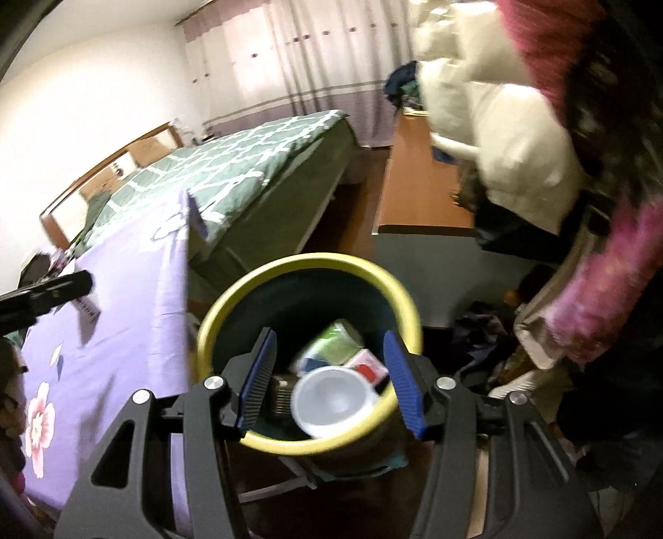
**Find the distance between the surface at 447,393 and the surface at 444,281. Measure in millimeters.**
595

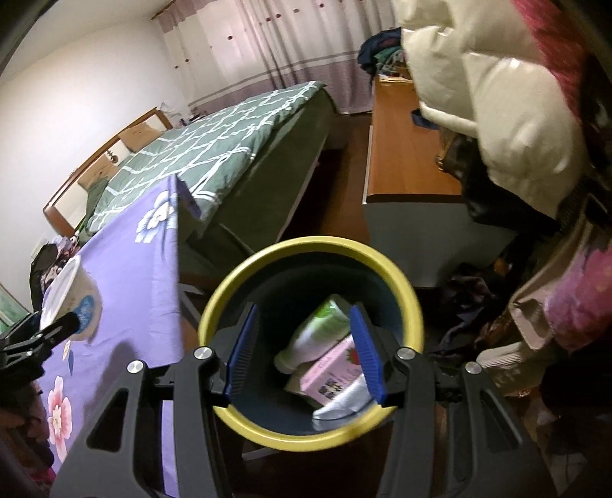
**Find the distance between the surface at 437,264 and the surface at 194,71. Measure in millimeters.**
3562

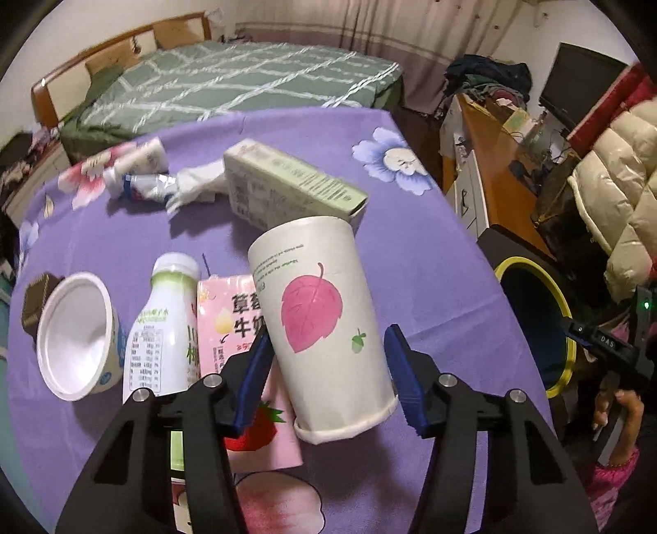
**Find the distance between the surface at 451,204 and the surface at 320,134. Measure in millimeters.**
852

